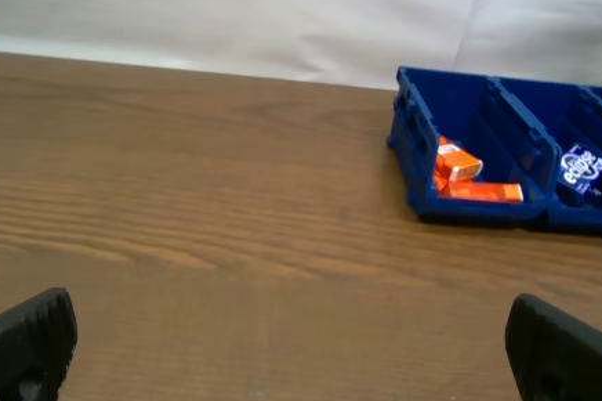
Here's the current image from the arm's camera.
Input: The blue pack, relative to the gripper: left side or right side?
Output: Right
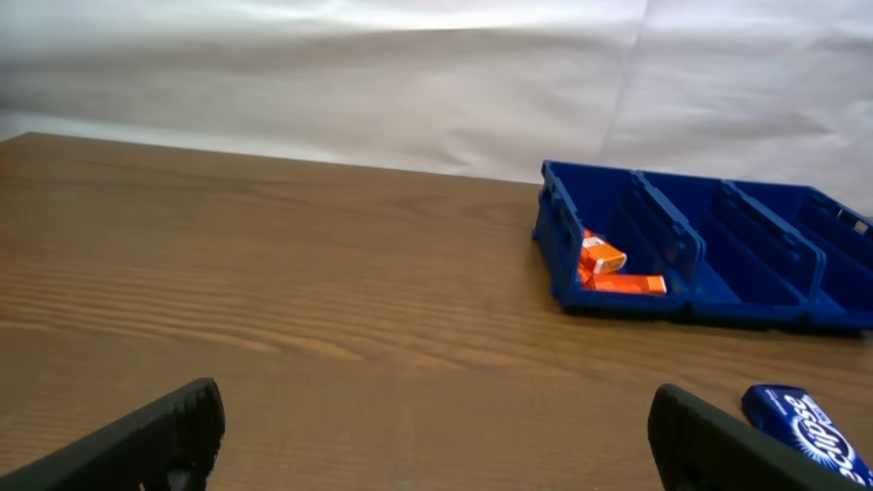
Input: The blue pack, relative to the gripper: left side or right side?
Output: Right
